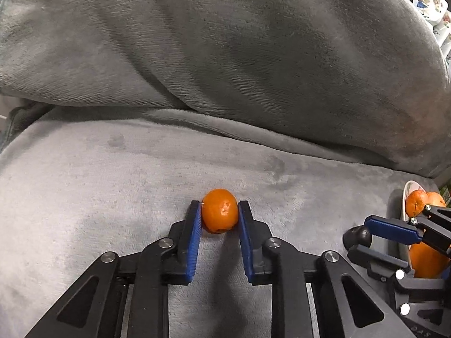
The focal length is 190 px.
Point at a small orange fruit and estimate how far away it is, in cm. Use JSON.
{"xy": [219, 212], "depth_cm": 11.0}
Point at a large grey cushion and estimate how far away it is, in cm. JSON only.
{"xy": [87, 182], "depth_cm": 11.0}
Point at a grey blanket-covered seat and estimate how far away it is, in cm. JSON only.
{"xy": [286, 79], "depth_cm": 12.8}
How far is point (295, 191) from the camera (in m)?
0.149
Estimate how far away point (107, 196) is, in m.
0.109
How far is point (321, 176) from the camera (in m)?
0.166
